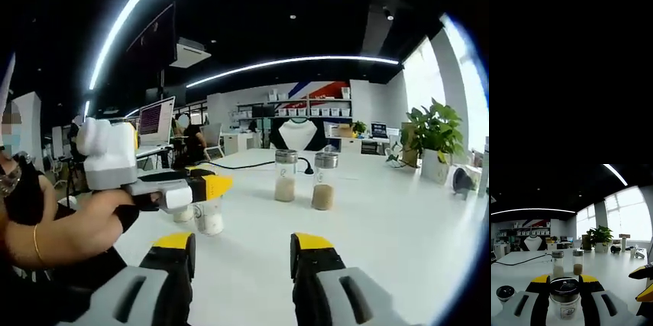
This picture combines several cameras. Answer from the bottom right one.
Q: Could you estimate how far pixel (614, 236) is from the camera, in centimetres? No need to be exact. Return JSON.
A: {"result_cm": 221}
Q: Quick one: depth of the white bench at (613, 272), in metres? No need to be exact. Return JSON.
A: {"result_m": 0.33}
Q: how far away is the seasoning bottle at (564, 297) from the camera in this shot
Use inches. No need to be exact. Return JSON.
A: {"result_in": 3}
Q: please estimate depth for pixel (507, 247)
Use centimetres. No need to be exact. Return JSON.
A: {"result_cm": 253}
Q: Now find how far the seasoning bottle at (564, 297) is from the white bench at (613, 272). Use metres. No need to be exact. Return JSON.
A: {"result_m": 0.36}
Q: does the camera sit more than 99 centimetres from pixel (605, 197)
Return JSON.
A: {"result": true}
